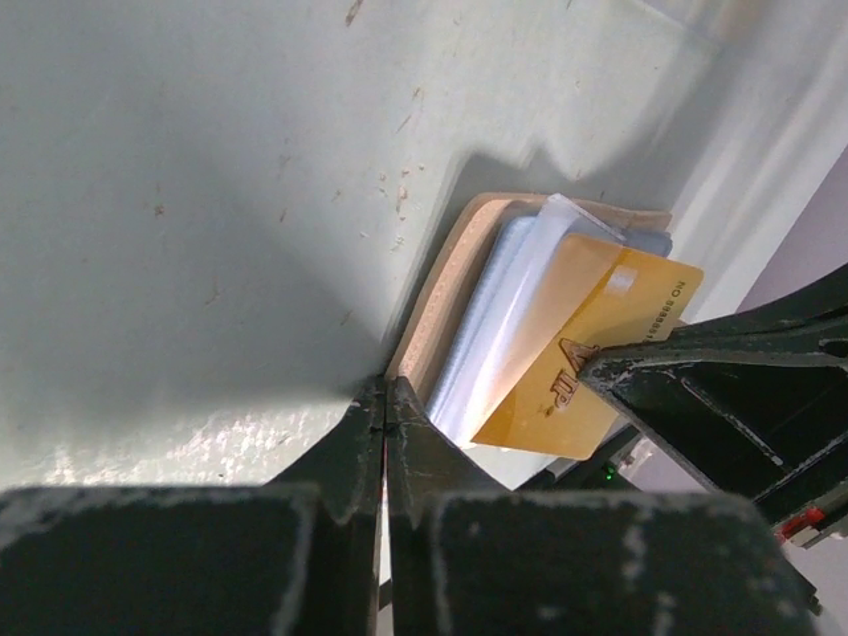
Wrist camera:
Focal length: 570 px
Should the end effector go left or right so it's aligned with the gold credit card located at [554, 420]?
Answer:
Right.
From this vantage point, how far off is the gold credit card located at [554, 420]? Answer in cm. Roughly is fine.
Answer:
20 cm.
